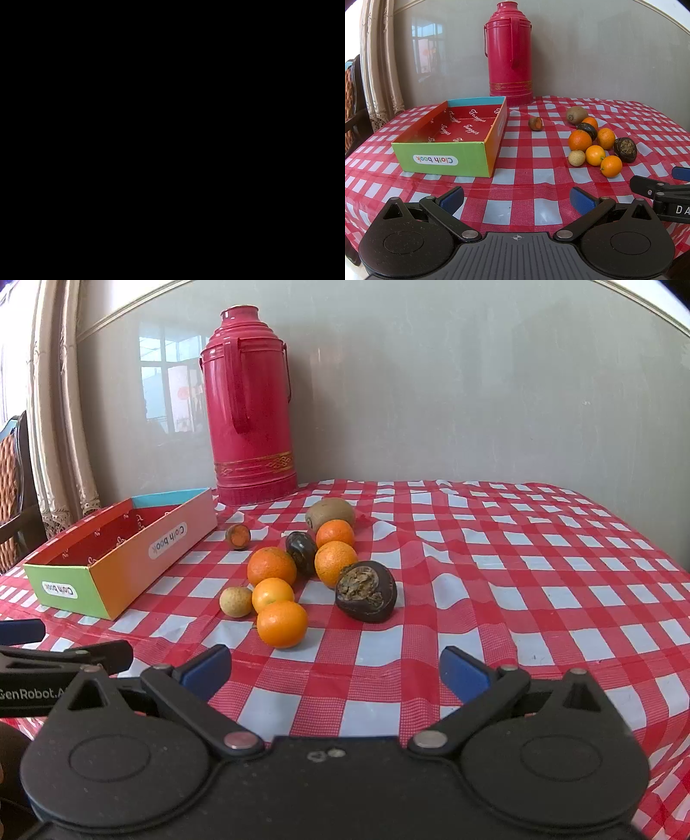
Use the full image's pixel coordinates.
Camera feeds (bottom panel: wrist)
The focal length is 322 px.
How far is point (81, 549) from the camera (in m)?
0.342
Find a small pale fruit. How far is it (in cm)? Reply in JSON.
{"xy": [235, 601], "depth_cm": 23.5}
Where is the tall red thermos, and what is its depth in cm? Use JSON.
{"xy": [250, 408], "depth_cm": 44.6}
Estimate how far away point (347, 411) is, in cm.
56.6
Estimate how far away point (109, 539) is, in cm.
39.7
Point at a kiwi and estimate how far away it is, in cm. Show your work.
Pixel: (331, 512)
Opposite edges: (305, 519), (354, 509)
Size in pixels = sqrt((354 - 305)^2 + (519 - 509)^2) = 50 px
Real size: about 5.6 cm
Distance from the camera = focal length * real size / size in pixels = 322 * 5.6 / 50 = 36.1 cm
